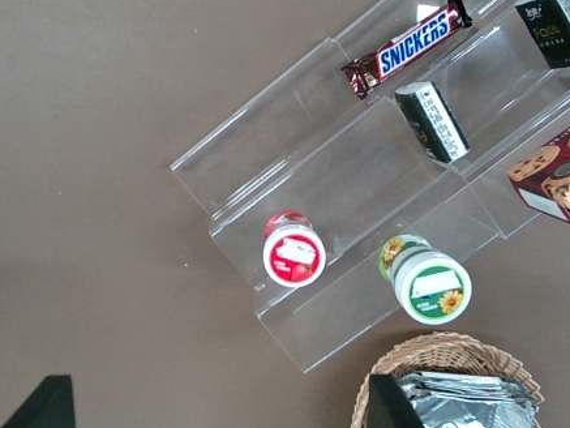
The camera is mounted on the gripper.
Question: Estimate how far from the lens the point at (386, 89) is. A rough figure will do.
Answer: 56 centimeters

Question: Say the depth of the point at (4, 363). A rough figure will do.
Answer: 63 centimeters

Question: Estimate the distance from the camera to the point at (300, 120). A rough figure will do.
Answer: 59 centimeters

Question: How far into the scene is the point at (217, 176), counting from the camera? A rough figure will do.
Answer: 59 centimeters

